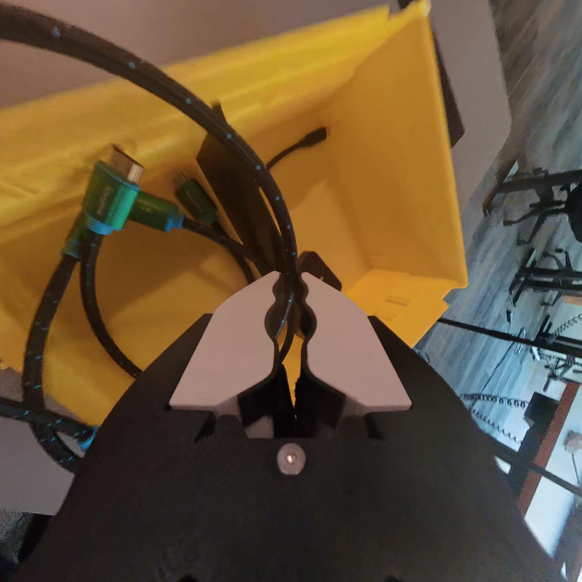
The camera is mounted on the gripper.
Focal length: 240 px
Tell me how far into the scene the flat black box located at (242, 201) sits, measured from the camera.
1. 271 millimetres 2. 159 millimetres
2
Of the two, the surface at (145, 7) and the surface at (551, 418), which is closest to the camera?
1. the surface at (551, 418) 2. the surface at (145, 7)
2
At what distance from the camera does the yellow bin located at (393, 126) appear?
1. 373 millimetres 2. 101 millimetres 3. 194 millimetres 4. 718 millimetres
3
